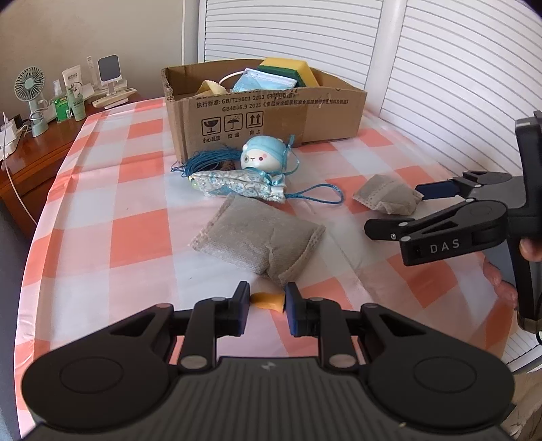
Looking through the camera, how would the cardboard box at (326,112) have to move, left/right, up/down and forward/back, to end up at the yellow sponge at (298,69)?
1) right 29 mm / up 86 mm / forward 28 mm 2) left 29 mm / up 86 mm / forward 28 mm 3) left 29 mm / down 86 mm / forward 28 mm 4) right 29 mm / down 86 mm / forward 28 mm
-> 2
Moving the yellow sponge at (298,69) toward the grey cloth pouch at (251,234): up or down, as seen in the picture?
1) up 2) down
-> 2
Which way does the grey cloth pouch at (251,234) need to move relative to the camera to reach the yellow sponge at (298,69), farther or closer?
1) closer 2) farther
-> 2
